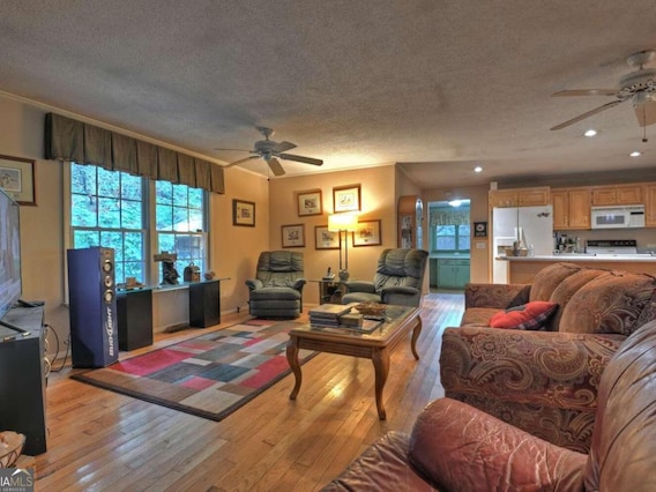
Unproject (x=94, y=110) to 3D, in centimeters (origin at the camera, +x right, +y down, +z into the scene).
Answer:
(-224, -130, 323)

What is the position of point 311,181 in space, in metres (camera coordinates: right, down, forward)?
(-0.29, -1.13, 5.91)

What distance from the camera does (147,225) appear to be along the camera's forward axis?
4.21 metres

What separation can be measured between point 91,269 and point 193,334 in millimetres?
1455

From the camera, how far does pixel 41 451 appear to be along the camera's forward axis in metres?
1.80

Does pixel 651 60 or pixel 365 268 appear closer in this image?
pixel 651 60

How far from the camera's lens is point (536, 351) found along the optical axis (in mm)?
1440

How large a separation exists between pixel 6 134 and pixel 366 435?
12.4ft

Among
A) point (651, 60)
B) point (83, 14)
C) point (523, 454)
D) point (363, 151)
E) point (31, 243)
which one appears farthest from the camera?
point (363, 151)

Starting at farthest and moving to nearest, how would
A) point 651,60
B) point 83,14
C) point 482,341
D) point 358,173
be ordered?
1. point 358,173
2. point 651,60
3. point 83,14
4. point 482,341

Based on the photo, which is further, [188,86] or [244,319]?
[244,319]

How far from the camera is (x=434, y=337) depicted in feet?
12.8

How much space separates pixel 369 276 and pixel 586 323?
13.3 ft

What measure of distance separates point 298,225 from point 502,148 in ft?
11.2

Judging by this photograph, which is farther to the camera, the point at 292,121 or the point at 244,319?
the point at 244,319

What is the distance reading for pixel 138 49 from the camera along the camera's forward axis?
87.1 inches

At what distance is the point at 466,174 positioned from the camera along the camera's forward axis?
6331mm

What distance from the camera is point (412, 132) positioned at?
12.7 ft

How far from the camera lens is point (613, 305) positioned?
1476 millimetres

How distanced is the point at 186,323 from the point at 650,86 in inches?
208

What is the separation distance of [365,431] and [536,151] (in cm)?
464

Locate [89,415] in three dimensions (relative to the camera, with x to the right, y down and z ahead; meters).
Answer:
(-1.55, 1.10, 2.19)

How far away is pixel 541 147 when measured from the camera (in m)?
4.55
